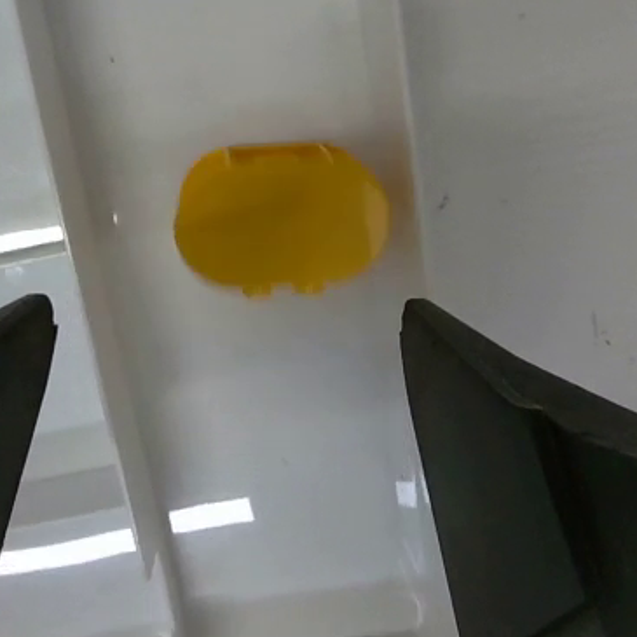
width across the rounded yellow plastic brick (centimetres):
4.3
the rounded yellow plastic brick measured length (centimetres):
6.3
the rounded yellow plastic brick camera range (centimetres):
20.2
